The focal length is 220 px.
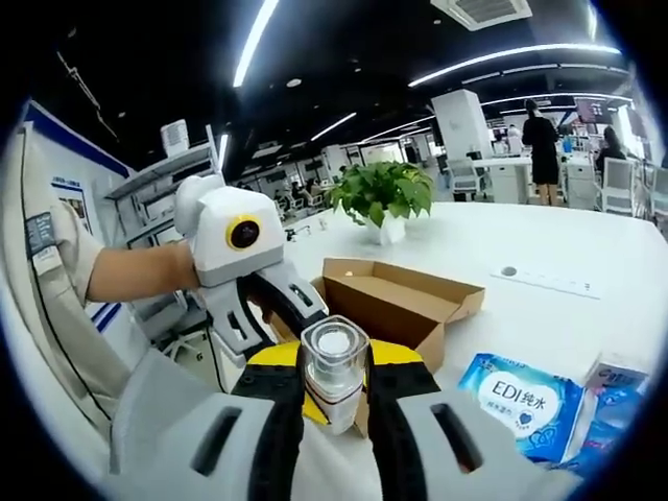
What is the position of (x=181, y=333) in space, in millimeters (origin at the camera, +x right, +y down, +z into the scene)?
(-1588, 897, 1732)

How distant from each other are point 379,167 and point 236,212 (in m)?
0.602

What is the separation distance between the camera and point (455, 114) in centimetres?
407.1

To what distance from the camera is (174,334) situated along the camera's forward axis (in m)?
1.649

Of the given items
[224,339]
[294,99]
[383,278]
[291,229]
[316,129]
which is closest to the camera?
[224,339]

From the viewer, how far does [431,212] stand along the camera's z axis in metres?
0.983

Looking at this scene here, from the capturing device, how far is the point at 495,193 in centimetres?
237.9

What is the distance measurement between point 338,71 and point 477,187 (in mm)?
2753

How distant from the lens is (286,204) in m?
6.104

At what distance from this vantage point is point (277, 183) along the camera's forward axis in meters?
6.023

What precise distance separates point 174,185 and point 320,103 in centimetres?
320.9

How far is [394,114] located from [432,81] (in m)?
1.678

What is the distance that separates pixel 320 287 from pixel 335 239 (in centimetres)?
57.2

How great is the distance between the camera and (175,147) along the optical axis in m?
1.734

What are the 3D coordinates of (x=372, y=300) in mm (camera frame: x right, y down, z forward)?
(60, 87, 346)

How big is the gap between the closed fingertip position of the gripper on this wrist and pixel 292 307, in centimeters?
5.7

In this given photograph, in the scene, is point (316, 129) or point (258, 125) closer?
point (258, 125)

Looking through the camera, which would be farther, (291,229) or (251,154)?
(251,154)

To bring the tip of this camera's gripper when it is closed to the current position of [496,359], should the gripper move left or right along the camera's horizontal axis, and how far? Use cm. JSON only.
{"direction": "right", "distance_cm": 18.7}

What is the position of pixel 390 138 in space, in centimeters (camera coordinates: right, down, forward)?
(153.5, -298.4, 540.6)

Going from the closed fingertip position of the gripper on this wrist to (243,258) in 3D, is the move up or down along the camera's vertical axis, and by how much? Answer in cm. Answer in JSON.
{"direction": "up", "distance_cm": 4.7}

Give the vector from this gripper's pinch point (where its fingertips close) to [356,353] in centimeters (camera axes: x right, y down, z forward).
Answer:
(-0.1, -0.6, -3.4)

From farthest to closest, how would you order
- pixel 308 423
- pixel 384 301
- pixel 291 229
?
pixel 291 229 → pixel 384 301 → pixel 308 423

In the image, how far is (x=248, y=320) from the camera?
0.142m

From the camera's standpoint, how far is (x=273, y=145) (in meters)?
5.343

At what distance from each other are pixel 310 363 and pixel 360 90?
15.374ft

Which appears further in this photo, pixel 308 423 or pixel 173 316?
pixel 173 316
